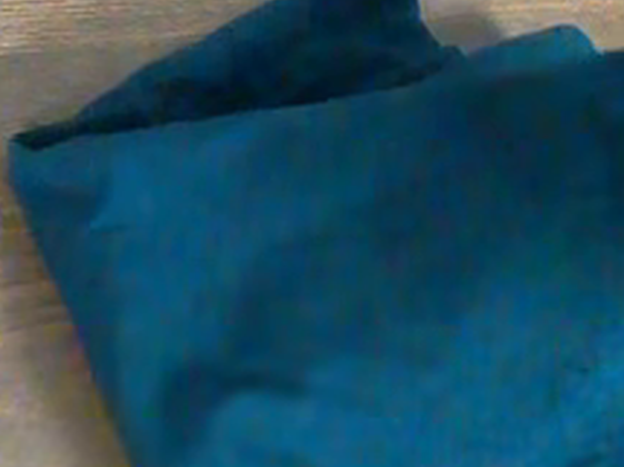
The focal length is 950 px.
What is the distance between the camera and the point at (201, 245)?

Depth: 312 mm.

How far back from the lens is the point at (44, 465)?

It's 304 mm away.

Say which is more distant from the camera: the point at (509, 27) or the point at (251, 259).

The point at (509, 27) sits farther back.

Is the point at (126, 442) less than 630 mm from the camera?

Yep

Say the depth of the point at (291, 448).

309 mm, roughly.

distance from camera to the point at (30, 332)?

Roughly 312 mm.

